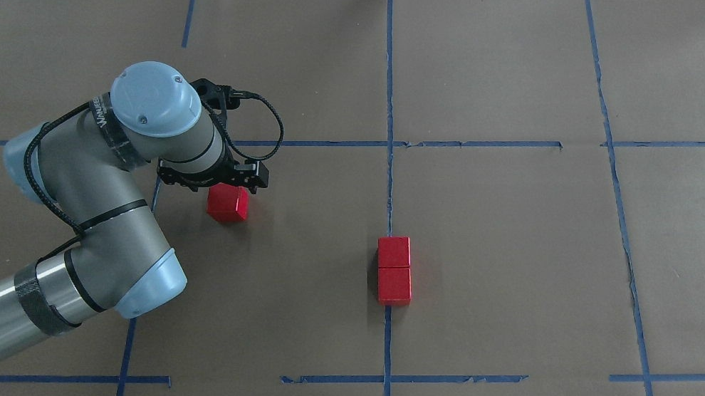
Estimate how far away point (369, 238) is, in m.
0.832
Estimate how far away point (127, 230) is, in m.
0.513
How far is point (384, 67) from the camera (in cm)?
95.5
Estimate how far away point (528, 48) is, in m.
0.975
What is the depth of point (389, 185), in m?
0.866
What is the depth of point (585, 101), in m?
0.934
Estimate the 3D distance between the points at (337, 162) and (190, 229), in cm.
27.2
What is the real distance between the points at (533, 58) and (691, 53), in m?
0.313
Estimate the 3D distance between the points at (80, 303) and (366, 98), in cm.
58.3
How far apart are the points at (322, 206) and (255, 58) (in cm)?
34.1
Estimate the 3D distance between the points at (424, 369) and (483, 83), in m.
0.528
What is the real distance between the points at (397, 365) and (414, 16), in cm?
66.6
